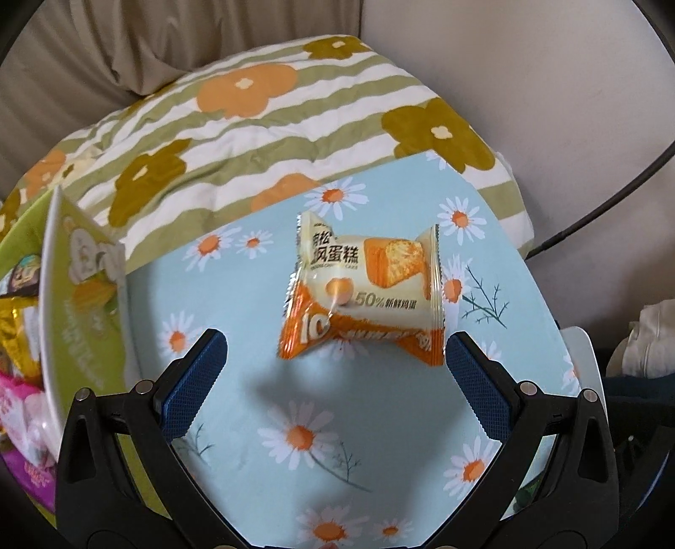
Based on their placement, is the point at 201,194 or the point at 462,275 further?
the point at 201,194

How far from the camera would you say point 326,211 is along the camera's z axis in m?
0.247

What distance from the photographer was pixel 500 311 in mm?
202

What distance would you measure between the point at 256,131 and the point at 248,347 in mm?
499

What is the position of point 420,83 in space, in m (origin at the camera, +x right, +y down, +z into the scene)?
(0.238, -0.501, 0.596)

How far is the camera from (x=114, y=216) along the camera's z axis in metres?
0.454

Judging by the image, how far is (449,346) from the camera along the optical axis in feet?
0.342

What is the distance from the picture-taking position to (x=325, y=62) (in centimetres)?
63.6

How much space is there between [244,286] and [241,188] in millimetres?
327

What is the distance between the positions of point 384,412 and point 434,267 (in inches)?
4.66

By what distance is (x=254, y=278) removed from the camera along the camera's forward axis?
0.720 ft

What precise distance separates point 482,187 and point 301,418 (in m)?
0.524

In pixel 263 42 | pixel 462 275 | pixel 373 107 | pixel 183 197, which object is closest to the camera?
pixel 462 275

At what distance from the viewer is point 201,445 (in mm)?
159

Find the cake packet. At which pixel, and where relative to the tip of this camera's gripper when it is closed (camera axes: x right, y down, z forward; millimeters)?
(363,292), offset (16, -15, 26)

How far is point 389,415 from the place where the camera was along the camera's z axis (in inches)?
6.93

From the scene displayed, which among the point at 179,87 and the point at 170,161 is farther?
the point at 179,87

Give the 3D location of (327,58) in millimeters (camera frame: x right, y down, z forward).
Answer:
(-32, -651, 662)
